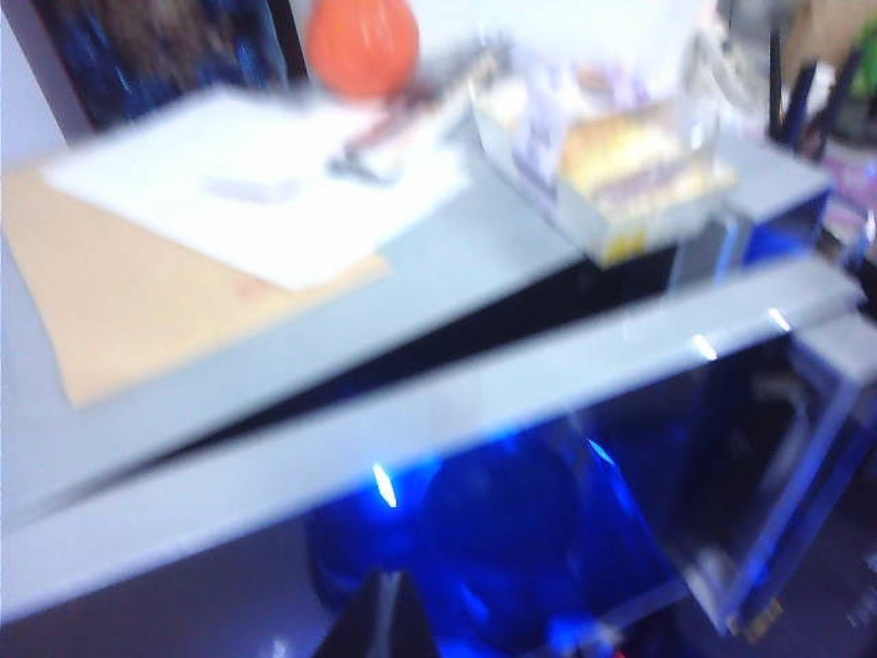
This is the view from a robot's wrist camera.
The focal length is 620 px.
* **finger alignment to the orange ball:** Left 5.1 centimetres and up 4.7 centimetres
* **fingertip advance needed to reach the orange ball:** 36.8 centimetres
